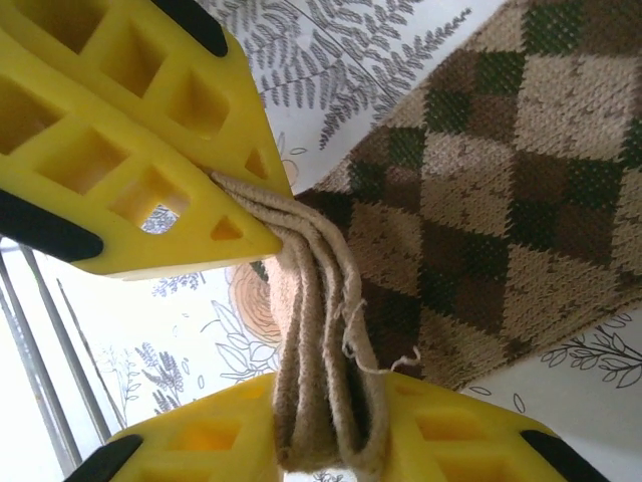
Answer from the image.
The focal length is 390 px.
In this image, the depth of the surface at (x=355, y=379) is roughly 7.7 cm.
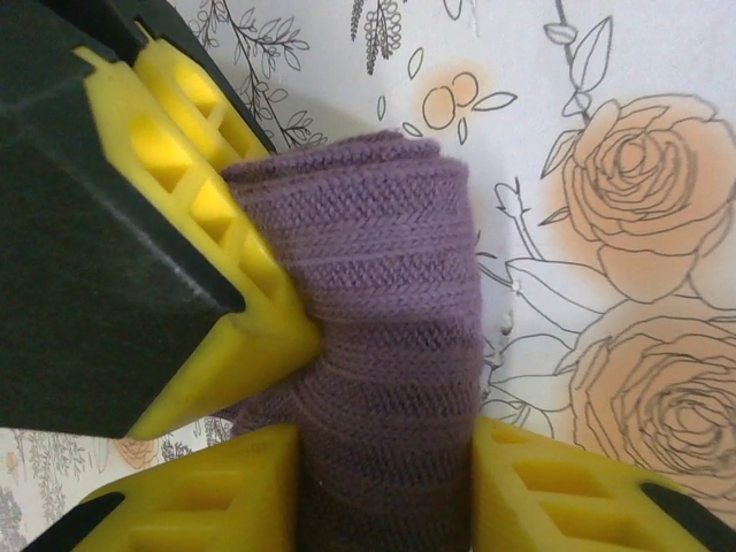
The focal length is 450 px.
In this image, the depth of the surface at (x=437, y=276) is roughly 7.3 cm.
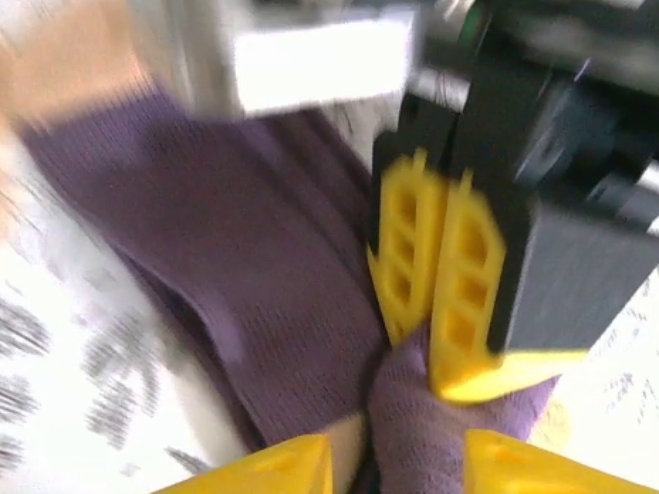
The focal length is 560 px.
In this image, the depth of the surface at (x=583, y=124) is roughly 10.2 cm.
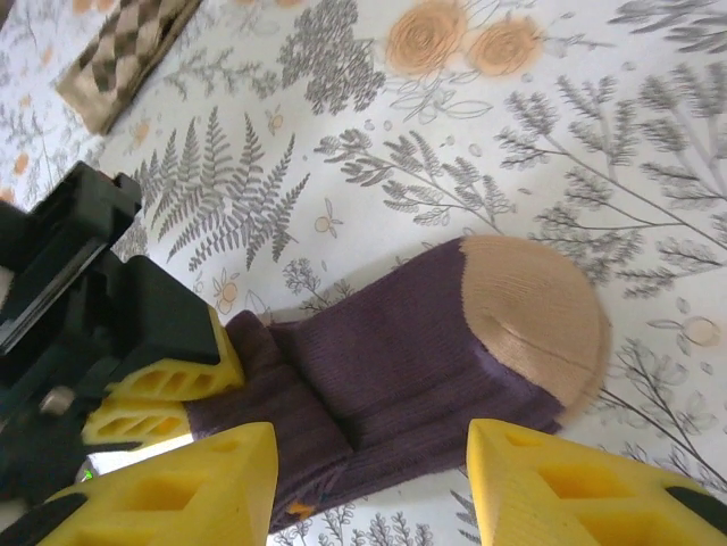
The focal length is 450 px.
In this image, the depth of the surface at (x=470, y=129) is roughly 19.6 cm.
